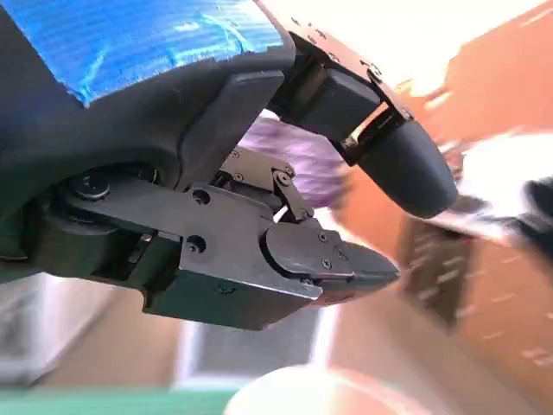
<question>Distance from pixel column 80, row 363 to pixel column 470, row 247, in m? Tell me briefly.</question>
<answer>Best guess: 2.45 metres.</answer>
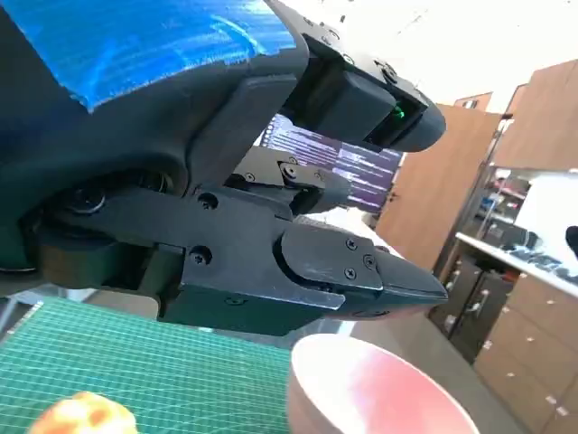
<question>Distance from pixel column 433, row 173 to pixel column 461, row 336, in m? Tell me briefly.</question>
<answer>Best guess: 1.68 metres.</answer>
